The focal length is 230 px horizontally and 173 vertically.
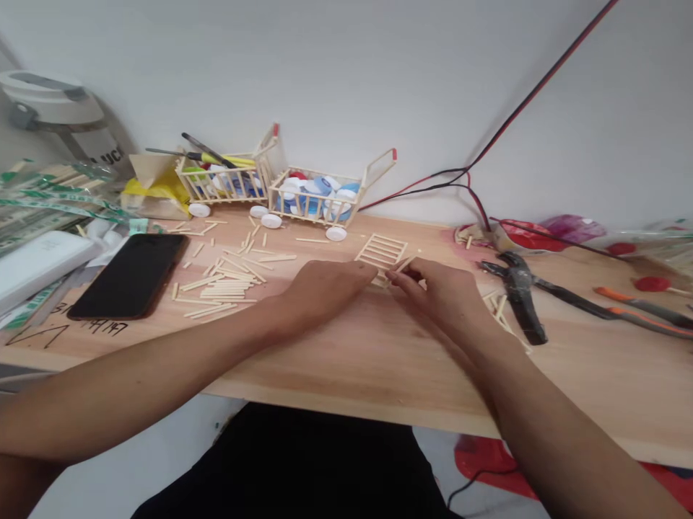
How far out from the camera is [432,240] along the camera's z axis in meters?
0.434

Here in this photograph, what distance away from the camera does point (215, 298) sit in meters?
0.258

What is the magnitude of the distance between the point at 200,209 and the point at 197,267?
0.137 metres

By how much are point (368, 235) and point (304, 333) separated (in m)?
0.236

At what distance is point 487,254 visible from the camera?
16.99 inches

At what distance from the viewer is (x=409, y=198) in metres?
0.429

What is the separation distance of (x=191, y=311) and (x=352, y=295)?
0.186 m

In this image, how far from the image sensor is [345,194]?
0.340 metres

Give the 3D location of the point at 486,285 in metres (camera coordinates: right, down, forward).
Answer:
(0.207, 0.052, 0.379)

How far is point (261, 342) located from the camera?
198 millimetres

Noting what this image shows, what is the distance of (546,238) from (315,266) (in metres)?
0.431

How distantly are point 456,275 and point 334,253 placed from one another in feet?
0.554

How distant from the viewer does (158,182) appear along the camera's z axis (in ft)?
0.987

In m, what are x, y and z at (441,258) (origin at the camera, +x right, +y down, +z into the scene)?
(0.151, -0.002, 0.400)

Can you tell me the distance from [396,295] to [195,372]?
24.9 cm

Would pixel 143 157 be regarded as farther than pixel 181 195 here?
No

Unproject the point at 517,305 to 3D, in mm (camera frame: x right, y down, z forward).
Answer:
(226, 83, 345)

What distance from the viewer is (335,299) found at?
23.2 cm

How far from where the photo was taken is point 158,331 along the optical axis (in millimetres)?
217
